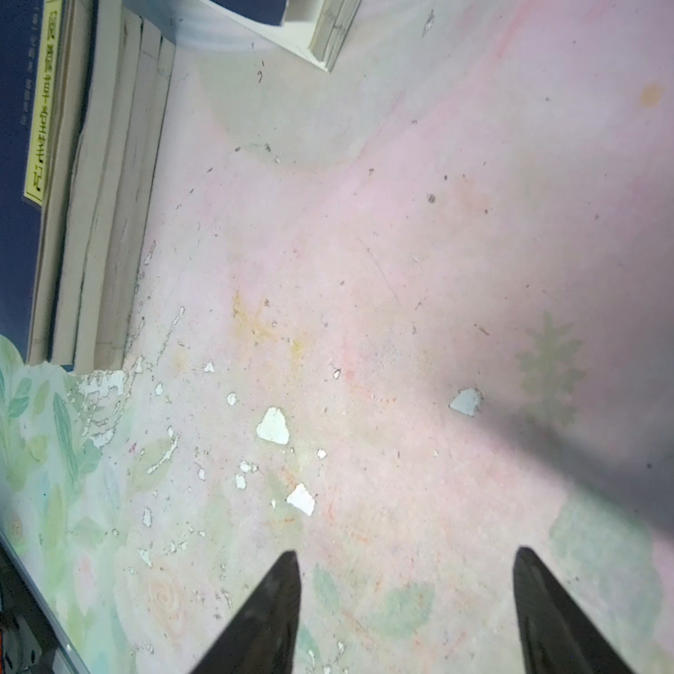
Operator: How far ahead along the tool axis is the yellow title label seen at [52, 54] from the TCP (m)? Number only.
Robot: 0.15
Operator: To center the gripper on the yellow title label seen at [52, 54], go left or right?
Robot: left
